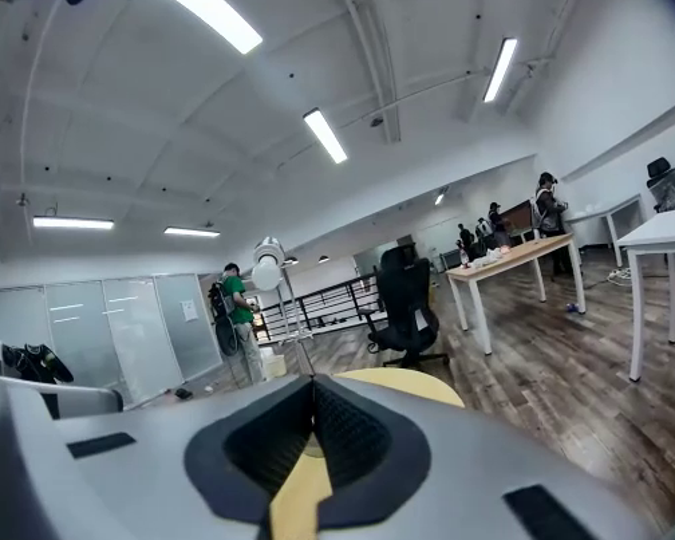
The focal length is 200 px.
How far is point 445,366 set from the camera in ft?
5.59

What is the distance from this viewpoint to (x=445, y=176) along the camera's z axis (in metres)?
3.59

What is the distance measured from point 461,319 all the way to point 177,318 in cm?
529.8

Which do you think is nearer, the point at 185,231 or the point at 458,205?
the point at 185,231

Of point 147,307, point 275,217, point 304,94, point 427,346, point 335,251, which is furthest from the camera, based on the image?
point 335,251

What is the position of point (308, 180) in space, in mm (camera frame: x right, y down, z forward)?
(-631, -2081, 4418)

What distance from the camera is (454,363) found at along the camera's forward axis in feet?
5.53

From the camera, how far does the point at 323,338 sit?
4146mm

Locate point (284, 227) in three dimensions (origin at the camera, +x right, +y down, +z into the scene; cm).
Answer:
(-128.5, -106.5, 478.1)

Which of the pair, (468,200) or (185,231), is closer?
(185,231)

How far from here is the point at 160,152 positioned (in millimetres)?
2226

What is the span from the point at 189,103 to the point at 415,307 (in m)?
3.57

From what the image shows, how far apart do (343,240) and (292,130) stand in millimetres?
3810

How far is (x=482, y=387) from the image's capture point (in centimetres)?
121.0

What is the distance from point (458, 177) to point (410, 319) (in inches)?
134.71

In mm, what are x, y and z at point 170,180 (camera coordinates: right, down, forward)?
(-3094, -1754, 2885)

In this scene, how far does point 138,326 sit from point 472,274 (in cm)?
528.8

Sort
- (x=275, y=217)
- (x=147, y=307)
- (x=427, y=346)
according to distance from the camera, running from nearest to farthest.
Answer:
(x=427, y=346) → (x=147, y=307) → (x=275, y=217)

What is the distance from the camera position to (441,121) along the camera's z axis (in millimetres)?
3459

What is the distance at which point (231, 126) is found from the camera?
248.5cm

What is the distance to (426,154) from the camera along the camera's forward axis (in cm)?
366.4

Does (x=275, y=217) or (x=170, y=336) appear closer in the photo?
(x=170, y=336)

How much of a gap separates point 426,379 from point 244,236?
5583 millimetres
